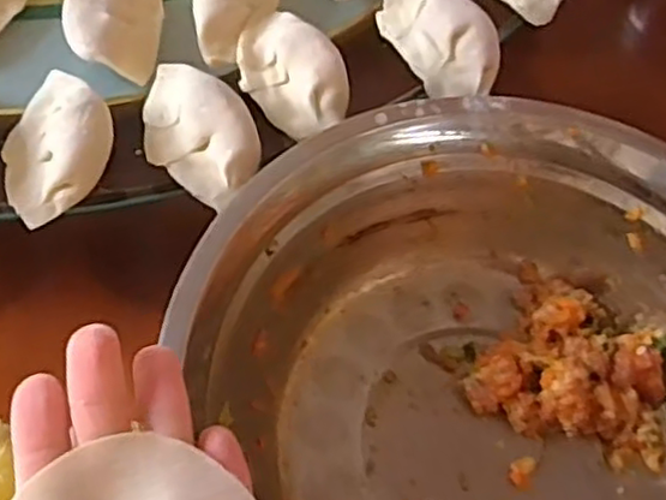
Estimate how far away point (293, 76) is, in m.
0.33
